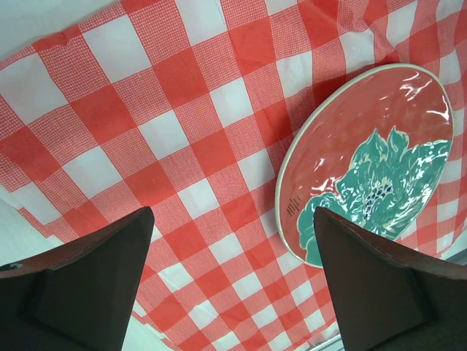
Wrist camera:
Q: remaining end effector advance to the teal flower at (388,184)?
A: 11.8 cm
Q: remaining end effector advance to the cloth at (166,105)?
A: 8.7 cm
Q: How far laterally do the gripper fingers have to travel to be aligned with the teal flower at (388,184)?
A: 17.5 cm to the right
Q: From the jaws, how far left or right is the cloth at (166,105)?
A: 4.8 cm to the left
